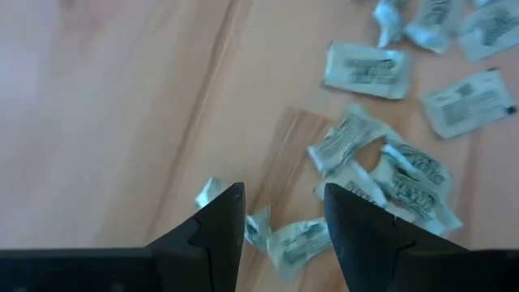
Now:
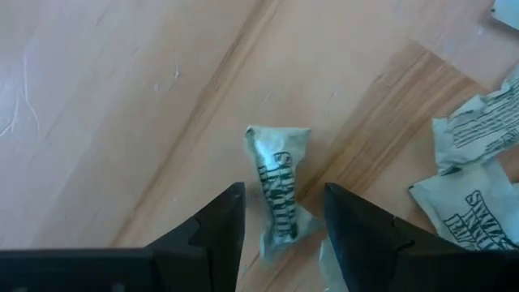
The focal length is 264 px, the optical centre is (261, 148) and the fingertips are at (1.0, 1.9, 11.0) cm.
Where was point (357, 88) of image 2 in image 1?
[265, 139]
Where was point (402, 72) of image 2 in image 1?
[289, 123]
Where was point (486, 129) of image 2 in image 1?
[340, 145]
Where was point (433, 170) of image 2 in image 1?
[321, 177]
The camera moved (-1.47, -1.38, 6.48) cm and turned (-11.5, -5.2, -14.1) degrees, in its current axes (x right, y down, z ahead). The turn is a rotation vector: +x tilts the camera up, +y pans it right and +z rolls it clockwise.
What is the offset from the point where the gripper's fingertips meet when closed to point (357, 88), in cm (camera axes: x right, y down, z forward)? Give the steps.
Match in image 1: (265, 139)
Lens distortion: small
Without the rotation = (265, 139) rotated by (11.5, 5.2, 14.1) degrees = (298, 89)
Disparity in x = 298 - 357 = -59 px
Pixels from centre = 298 - 261 = 37 px
Depth = (focal length * move right - pixels from centre * move ahead) / disparity = (264 * (-1.47) - 37 * 6.48) / (-59) = (-388.08 - 239.76) / (-59) = -627.84 / (-59) = 10.6 cm
Right of the camera = (x - centre x) * depth / focal length = (357 - 261) * 10.6 / 264 = 3.9 cm
Down from the camera = (y - centre y) * depth / focal length = (88 - 148) * 10.6 / 264 = -2.4 cm
Offset = (right, down, depth) - fingertips = (3.9, -2.4, 10.6) - (1.0, 1.9, 11.0) = (2.9, -4.3, -0.4) cm
Between the fingers? no
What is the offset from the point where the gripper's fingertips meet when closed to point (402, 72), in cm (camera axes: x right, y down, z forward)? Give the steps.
Match in image 1: (289, 123)
Lens distortion: small
Without the rotation = (289, 123) rotated by (11.5, 5.2, 14.1) degrees = (327, 79)
Disparity in x = 327 - 402 = -75 px
Pixels from centre = 327 - 261 = 66 px
Depth = (focal length * move right - pixels from centre * move ahead) / disparity = (264 * (-1.47) - 66 * 6.48) / (-75) = (-388.08 - 427.68) / (-75) = -815.76 / (-75) = 10.9 cm
Right of the camera = (x - centre x) * depth / focal length = (402 - 261) * 10.9 / 264 = 5.8 cm
Down from the camera = (y - centre y) * depth / focal length = (72 - 148) * 10.9 / 264 = -3.1 cm
Offset = (right, down, depth) - fingertips = (5.8, -3.1, 10.9) - (1.0, 1.9, 11.0) = (4.8, -5.0, -0.1) cm
Between the fingers? no
